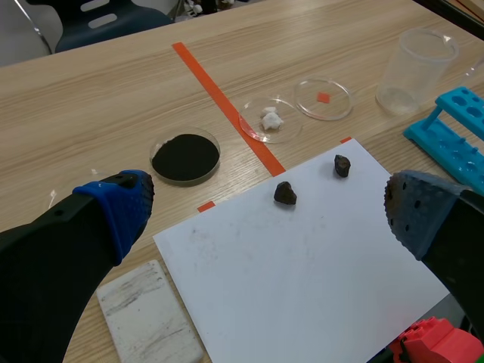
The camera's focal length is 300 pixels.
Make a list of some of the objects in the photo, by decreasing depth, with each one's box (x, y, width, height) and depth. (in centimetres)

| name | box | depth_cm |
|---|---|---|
| dark blue chair | [26, 0, 146, 53] | 108.4 |
| orange square piece | [317, 92, 13, 12] | 46.1 |
| petri dish | [294, 77, 59, 43] | 45.4 |
| petri dish | [239, 98, 63, 45] | 43.0 |
| white cotton ball | [262, 112, 22, 18] | 41.3 |
| orange tape strip | [172, 42, 114, 134] | 39.5 |
| blue test tube rack | [404, 87, 80, 107] | 38.7 |
| petri dish | [150, 127, 71, 60] | 38.0 |
| clear plastic cup | [376, 28, 83, 85] | 37.6 |
| dark brown rock | [334, 155, 17, 23] | 36.8 |
| petri dish | [42, 169, 74, 43] | 35.1 |
| orange tape strip | [197, 201, 19, 12] | 34.8 |
| dark brown rock | [274, 182, 23, 23] | 34.2 |
| white paper sheet | [154, 140, 294, 223] | 31.3 |
| red plastic object | [389, 317, 95, 46] | 23.8 |

